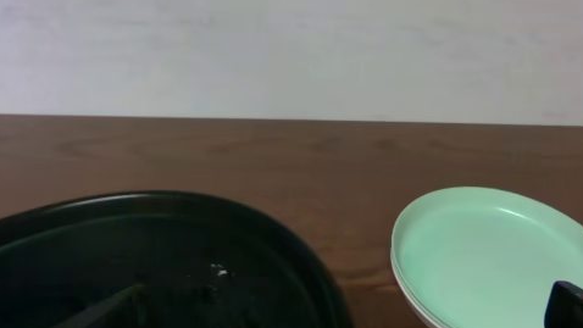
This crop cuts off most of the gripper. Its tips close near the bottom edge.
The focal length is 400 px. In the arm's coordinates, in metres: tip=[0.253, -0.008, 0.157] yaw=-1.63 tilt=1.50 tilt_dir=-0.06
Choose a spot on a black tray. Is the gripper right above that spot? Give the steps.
Black tray: at (140, 273)
Where the gripper would land: below the image
Gap right in the image ~ -0.165 m
Gap up in the image ~ 0.174 m
Image right, in the arm's axes = (cos(yaw), sin(yaw)) = (cos(-1.63), sin(-1.63)) = (-0.059, -0.998)
Image up, in the arm's axes = (-sin(yaw), cos(yaw)) = (0.998, -0.059)
Move = gap right * image right + gap up * image up = -0.165 * (-0.059, -0.998) + 0.174 * (0.998, -0.059) = (0.183, 0.154) m
Target = tip + move = (0.253, -0.008) + (0.183, 0.154) = (0.436, 0.146) m
Distance to move = sqrt(0.183**2 + 0.154**2) = 0.239 m
Lined up (within 0.02 m)? 0.239 >= 0.02, so no
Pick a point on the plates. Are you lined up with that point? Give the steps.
Plates: at (511, 265)
Where the gripper would land: below the image
Gap right in the image ~ 0.147 m
Gap up in the image ~ 0.196 m
Image right, in the arm's axes = (cos(yaw), sin(yaw)) = (cos(-1.63), sin(-1.63)) = (-0.059, -0.998)
Image up, in the arm's axes = (-sin(yaw), cos(yaw)) = (0.998, -0.059)
Move = gap right * image right + gap up * image up = 0.147 * (-0.059, -0.998) + 0.196 * (0.998, -0.059) = (0.187, -0.158) m
Target = tip + move = (0.253, -0.008) + (0.187, -0.158) = (0.440, -0.166) m
Distance to move = sqrt(0.187**2 + (-0.158)**2) = 0.245 m
Lined up (within 0.02 m)? 0.245 >= 0.02, so no
